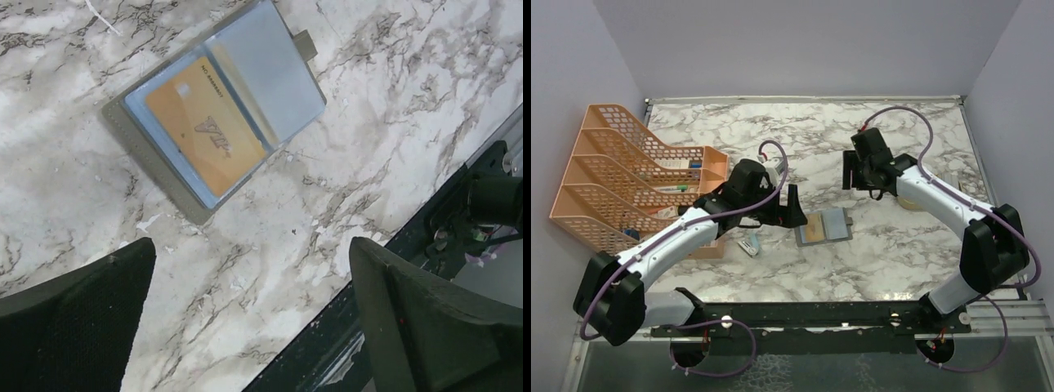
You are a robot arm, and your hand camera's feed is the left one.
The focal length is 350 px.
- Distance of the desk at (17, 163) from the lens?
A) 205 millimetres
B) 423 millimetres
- A)
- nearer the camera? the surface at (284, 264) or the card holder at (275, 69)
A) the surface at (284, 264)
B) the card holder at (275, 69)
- B)
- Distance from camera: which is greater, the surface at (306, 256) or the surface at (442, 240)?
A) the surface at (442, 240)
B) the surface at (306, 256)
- A)
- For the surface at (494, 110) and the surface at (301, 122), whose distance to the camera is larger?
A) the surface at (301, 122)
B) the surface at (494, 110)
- B)
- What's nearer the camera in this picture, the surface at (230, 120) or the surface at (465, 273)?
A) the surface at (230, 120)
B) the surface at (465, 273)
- A)
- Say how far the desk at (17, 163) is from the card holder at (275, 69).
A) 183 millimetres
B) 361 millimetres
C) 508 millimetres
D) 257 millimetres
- A)
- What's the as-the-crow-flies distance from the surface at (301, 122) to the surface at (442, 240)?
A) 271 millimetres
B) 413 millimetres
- A)
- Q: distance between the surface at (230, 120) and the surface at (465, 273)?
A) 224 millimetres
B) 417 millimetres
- B)
